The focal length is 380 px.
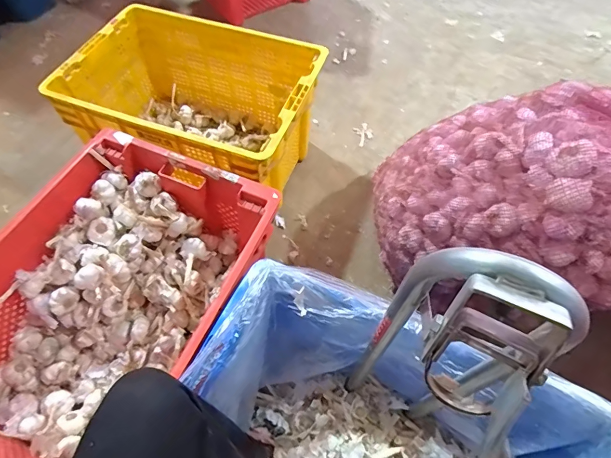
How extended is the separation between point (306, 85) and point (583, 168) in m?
0.570

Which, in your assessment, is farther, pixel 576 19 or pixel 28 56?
pixel 576 19

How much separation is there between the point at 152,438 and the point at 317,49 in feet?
2.987

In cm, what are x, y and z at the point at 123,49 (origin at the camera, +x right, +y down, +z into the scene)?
(-50.2, -49.3, 102.1)

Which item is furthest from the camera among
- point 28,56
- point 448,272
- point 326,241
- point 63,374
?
point 28,56

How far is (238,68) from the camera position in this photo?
1.118 m

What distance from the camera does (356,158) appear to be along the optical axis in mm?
1213

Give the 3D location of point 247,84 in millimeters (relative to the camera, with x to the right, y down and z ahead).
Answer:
(-178, -445, 1159)

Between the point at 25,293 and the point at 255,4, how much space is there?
1.384 metres

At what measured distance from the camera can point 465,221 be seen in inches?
26.14

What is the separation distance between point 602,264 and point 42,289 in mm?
930

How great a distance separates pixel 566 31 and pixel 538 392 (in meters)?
1.649

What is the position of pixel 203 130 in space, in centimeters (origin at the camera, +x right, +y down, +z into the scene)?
(-32.8, -31.5, 120.1)

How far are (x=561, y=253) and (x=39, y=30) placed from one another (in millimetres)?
1795

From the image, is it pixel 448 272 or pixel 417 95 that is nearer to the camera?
pixel 448 272

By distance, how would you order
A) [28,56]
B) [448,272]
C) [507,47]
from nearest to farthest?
[448,272]
[28,56]
[507,47]

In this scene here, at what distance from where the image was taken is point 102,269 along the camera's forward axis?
73.5 centimetres

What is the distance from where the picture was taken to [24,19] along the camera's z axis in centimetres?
144.8

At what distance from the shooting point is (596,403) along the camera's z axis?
21.98 inches

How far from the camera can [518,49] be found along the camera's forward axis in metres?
1.554

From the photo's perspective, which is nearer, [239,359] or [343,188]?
[239,359]

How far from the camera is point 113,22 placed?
3.267 feet

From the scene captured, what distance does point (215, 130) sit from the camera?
1188 mm
